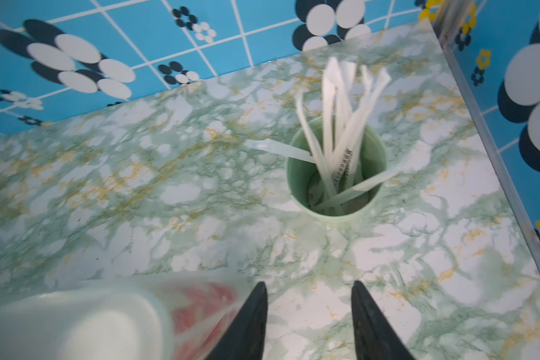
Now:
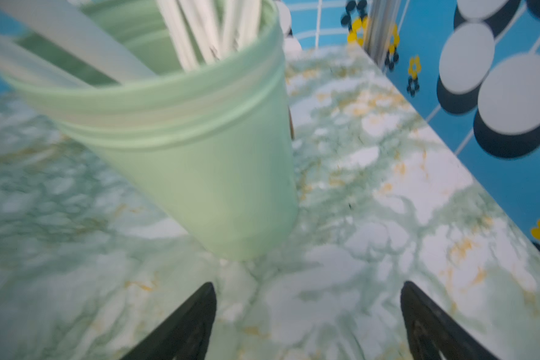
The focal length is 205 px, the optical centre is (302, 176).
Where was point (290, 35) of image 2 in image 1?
[361, 23]
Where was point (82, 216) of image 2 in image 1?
[246, 195]
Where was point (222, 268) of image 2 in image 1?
[328, 231]
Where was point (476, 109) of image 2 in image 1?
[525, 123]
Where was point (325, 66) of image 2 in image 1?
[393, 57]
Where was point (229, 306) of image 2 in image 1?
[334, 250]
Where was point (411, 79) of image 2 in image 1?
[477, 69]
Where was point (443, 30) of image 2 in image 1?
[519, 39]
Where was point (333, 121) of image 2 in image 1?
[397, 126]
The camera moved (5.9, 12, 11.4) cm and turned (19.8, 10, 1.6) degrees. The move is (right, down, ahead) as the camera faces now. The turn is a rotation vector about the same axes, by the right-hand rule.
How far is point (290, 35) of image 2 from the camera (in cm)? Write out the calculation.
Same point in image 1: (361, 23)
Lens distortion: small, but non-square pixels can throw off triangulation
Depth by eye ~ 39.5 cm
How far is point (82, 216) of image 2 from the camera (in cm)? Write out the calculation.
Same point in image 1: (246, 195)
Lens distortion: small
Corrected for the turn = (246, 195) rotated by (-19.8, -10, -1.6) degrees = (198, 279)
Shift in x = 198 - 82 = 116 px
Pixels from centre = 198 - 302 = -104 px
Depth = (focal length * move right - pixels from centre * move ahead) / shift = (205 * 5.9 - (-104) * 11.4) / 116 = (1209.5 - (-1185.6)) / 116 = 2395.1 / 116 = 20.6 cm
